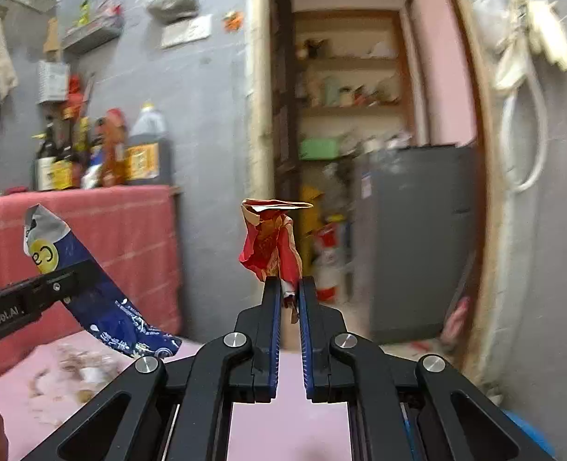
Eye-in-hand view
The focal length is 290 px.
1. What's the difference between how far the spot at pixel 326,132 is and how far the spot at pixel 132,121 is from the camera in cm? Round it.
116
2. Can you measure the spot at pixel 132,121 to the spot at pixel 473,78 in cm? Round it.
112
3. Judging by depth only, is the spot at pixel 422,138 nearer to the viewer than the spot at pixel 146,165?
No
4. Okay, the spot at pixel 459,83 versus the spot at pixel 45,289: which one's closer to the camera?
spot at pixel 45,289
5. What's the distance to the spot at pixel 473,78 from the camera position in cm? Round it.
67
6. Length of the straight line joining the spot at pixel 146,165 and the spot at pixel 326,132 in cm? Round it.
151
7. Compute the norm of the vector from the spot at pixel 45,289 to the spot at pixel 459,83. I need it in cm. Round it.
157
